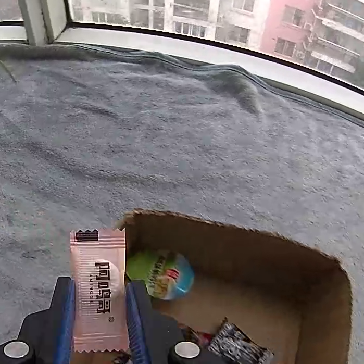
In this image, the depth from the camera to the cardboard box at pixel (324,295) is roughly 8.6 in.
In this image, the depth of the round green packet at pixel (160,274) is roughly 8.7 in.
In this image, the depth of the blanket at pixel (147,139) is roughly 13.3 in.
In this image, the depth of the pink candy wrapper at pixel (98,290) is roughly 4.5 in.
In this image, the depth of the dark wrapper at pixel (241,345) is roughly 8.2 in.
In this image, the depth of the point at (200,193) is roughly 11.9 in.
